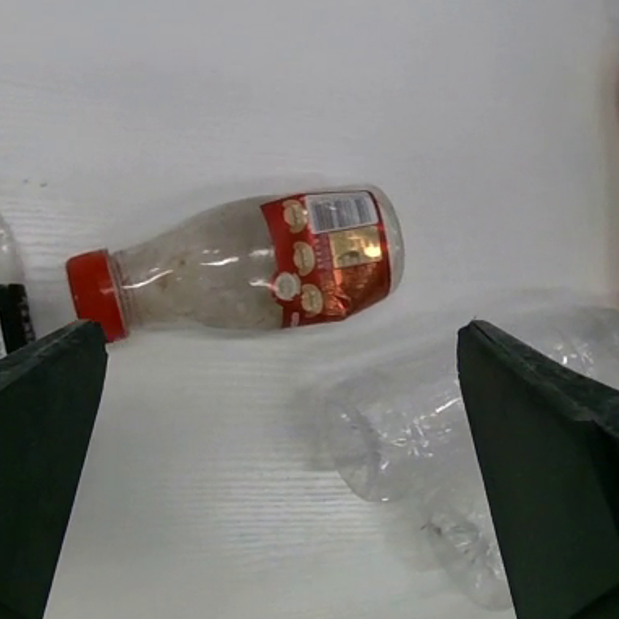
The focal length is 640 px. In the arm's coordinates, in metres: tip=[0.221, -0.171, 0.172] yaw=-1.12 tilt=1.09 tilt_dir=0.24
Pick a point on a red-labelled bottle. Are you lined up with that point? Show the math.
Red-labelled bottle: pixel (254, 262)
Spot straight below the gripper: (166, 352)
Error right in the image ≈ 0.028 m
Error up in the image ≈ 0.037 m
Image right, in the arm's axes = (cos(yaw), sin(yaw)) = (cos(-1.12), sin(-1.12)) = (0.436, -0.900)
Image up, in the arm's axes = (-sin(yaw), cos(yaw)) = (0.900, 0.436)
Move = error right × image right + error up × image up = 0.028 × (0.436, -0.900) + 0.037 × (0.900, 0.436) = (0.046, -0.009) m
Goal = tip + move = (0.221, -0.171) + (0.046, -0.009) = (0.267, -0.180) m
Length of the move = √(0.046² + (-0.009)²) = 0.047 m
Lined up (within 0.02 m)? 0.047 ≥ 0.02, so no
